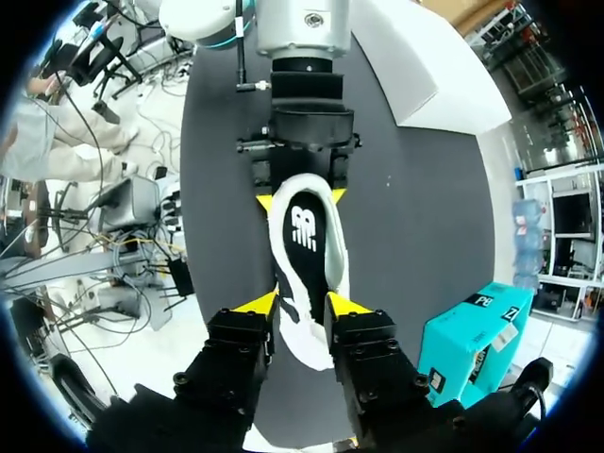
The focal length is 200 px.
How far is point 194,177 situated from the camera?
0.946 feet

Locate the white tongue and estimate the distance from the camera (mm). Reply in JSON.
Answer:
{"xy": [307, 341], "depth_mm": 236}

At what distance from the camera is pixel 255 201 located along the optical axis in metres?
0.297

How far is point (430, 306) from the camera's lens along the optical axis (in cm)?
32.4

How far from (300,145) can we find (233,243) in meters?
0.201

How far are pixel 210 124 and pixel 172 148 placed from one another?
0.997 meters

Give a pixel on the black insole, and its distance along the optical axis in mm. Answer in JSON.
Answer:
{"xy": [304, 227], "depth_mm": 261}

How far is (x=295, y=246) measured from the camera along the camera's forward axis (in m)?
0.260

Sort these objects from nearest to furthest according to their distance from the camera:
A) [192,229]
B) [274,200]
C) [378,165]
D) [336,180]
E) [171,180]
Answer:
[274,200], [336,180], [192,229], [378,165], [171,180]

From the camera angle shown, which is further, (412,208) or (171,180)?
(171,180)

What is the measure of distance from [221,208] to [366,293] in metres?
0.273

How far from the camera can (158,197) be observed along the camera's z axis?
0.874 m

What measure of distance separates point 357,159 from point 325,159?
56 mm

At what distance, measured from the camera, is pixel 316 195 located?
0.259 meters

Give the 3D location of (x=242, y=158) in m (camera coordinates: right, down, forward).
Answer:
(-0.096, -0.101, 0.297)

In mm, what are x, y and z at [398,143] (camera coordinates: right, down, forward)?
(182, -147, 326)

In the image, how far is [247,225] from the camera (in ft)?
0.966

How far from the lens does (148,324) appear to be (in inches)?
24.73

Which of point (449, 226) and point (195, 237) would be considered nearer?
point (195, 237)
